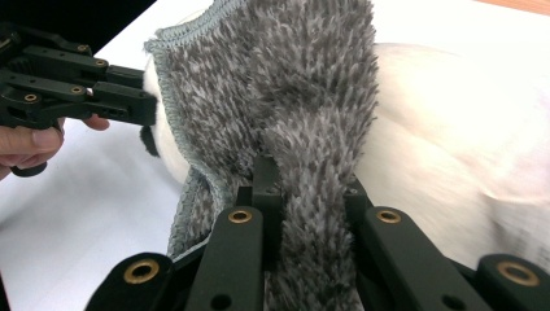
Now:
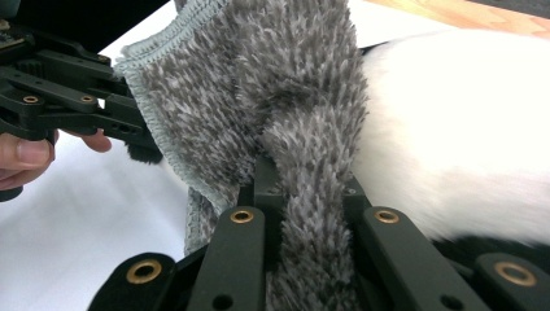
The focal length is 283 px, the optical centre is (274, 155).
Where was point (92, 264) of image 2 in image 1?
[98, 235]
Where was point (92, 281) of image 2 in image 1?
[99, 250]
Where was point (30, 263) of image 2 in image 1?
[43, 235]
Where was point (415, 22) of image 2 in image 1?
out of view
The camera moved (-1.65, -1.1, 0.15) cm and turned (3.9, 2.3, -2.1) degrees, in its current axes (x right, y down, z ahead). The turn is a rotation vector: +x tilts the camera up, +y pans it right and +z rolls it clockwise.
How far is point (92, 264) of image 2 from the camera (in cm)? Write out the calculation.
In image 1: (98, 235)
Lens distortion: small
Corrected for the turn = (98, 235) rotated by (-3.9, -2.3, 2.1) degrees = (74, 252)
Disparity in x = 74 - 92 = -18 px
Pixels from centre = 74 - 274 = -200 px
Depth = (focal length × move right - pixels from centre × move ahead) / disparity = (283 × (-1.65) - (-200) × 0.15) / (-18) = (-466.95 - (-30)) / (-18) = -436.95 / (-18) = 24.3 cm
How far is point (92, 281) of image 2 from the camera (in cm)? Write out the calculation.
In image 1: (99, 250)
Lens distortion: small
Corrected for the turn = (99, 250) rotated by (-3.9, -2.3, 2.1) degrees = (74, 268)
Disparity in x = 74 - 92 = -18 px
Pixels from centre = 74 - 274 = -200 px
Depth = (focal length × move right - pixels from centre × move ahead) / disparity = (283 × (-1.65) - (-200) × 0.15) / (-18) = (-466.95 - (-30)) / (-18) = -436.95 / (-18) = 24.3 cm
